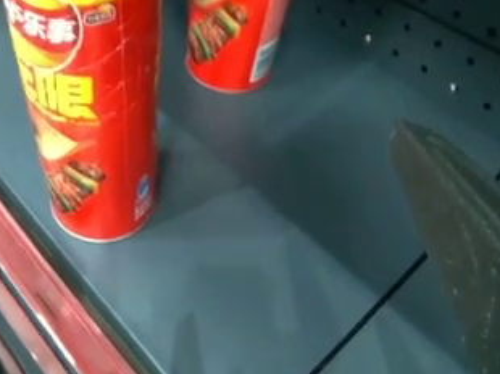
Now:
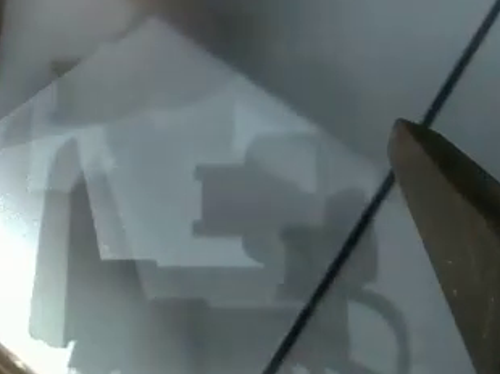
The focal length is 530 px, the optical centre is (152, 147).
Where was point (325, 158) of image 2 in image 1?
[341, 281]
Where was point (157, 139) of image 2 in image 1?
[242, 252]
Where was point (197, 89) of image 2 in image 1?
[269, 229]
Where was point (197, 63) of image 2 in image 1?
[271, 215]
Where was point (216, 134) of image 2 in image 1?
[277, 256]
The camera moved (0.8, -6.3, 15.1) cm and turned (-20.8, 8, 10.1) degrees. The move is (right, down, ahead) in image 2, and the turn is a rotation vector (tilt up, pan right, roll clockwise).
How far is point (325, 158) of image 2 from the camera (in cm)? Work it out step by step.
In image 1: (341, 281)
Lens distortion: small
With the camera's turn undone = (341, 281) rotated by (20.8, -8, -10.1) degrees = (261, 58)
Parallax in y = 58 - 158 = -100 px
Pixels from centre = 58 - 147 = -89 px
Depth = (focal length * move down - pixels from centre * move ahead) / parallax = (530 * (-6.3) - (-89) * 15.1) / (-100) = (-3339 - (-1343.9)) / (-100) = -1995.1 / (-100) = 20.0 cm
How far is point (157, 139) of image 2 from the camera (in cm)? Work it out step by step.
In image 1: (242, 252)
Lens distortion: small
With the camera's turn undone = (242, 252) rotated by (20.8, -8, -10.1) degrees = (166, 47)
Parallax in y = 47 - 139 = -92 px
Pixels from centre = 47 - 147 = -100 px
Depth = (focal length * move down - pixels from centre * move ahead) / parallax = (530 * (-6.3) - (-100) * 15.1) / (-92) = (-3339 - (-1510)) / (-92) = -1829 / (-92) = 19.9 cm
